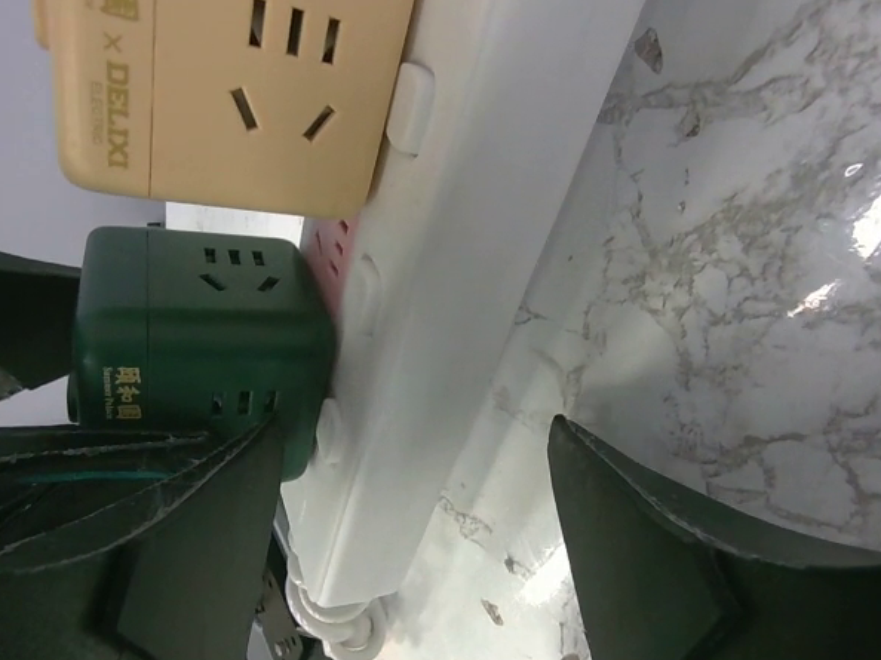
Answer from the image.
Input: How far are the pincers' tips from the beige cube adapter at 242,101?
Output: Roughly 3.4 inches.
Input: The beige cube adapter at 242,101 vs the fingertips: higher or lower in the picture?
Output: Higher.
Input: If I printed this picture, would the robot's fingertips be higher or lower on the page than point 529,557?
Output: Higher.
